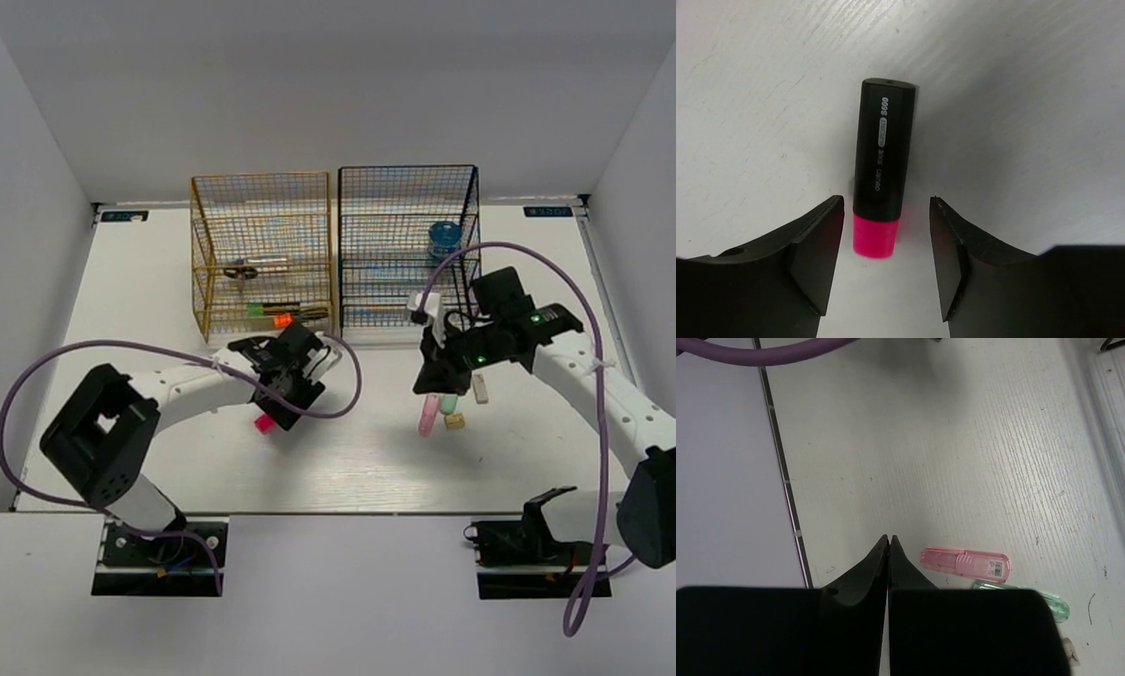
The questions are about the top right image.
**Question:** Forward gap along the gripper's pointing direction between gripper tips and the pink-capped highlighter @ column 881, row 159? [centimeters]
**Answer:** 0.8

